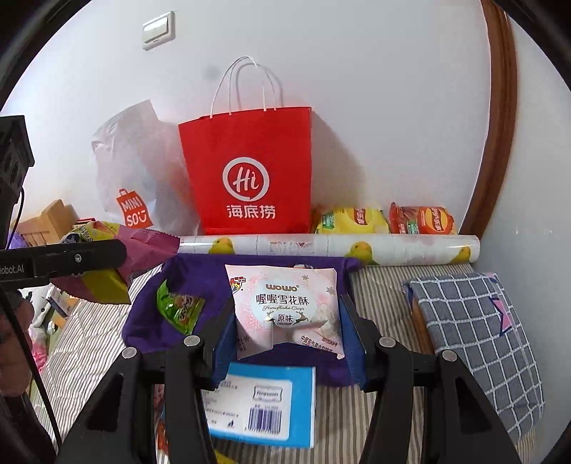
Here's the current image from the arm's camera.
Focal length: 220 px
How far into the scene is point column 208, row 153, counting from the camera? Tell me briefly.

Point column 208, row 153 is at a depth of 34 cm.

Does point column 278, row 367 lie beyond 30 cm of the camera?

no

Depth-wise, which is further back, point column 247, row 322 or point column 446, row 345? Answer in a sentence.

From the camera's viewpoint, the farther of point column 247, row 322 and point column 446, row 345 is point column 446, row 345.

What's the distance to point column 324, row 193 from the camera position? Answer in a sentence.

The camera sees point column 324, row 193 at a depth of 49 cm.

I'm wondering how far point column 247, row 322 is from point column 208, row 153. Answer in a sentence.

The distance from point column 208, row 153 to point column 247, row 322 is 33 cm.

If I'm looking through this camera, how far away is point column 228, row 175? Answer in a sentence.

Point column 228, row 175 appears at a camera distance of 36 cm.

